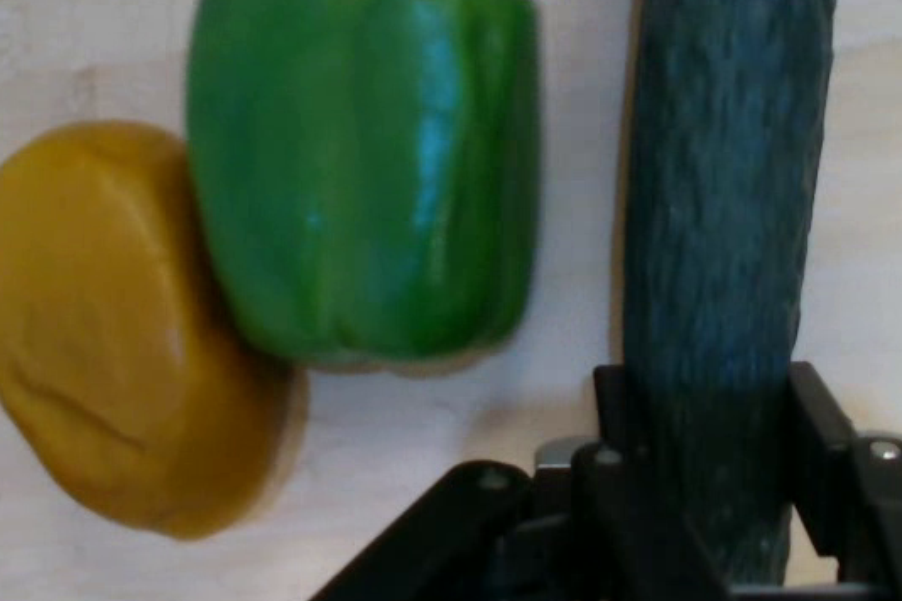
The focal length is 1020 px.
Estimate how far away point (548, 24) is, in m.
0.235
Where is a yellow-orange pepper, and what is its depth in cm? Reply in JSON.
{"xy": [110, 335], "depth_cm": 18.1}
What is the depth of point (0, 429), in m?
0.253
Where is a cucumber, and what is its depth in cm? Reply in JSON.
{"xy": [728, 215], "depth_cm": 16.9}
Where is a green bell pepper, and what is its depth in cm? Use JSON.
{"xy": [370, 147], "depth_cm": 16.7}
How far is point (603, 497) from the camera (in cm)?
12.1
